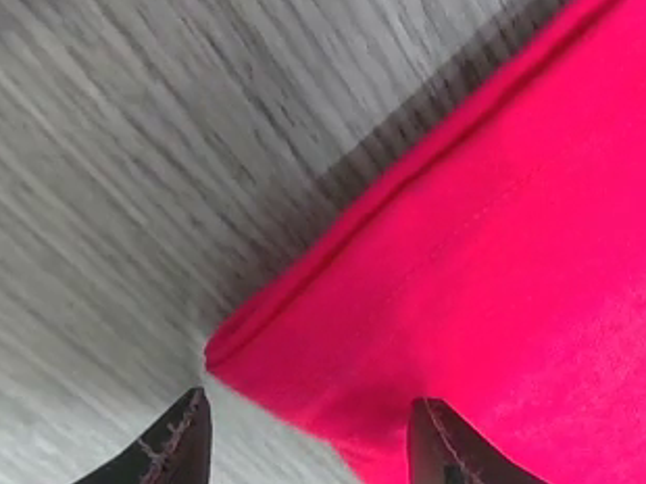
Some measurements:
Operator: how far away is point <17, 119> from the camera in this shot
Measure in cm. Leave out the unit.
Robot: 12.4
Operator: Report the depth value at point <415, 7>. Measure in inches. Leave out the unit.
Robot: 5.2
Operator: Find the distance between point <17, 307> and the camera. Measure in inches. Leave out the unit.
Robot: 5.3
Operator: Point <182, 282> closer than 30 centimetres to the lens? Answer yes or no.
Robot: Yes
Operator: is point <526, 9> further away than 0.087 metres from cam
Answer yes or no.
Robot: Yes
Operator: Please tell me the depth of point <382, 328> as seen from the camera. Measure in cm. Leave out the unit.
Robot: 15.5
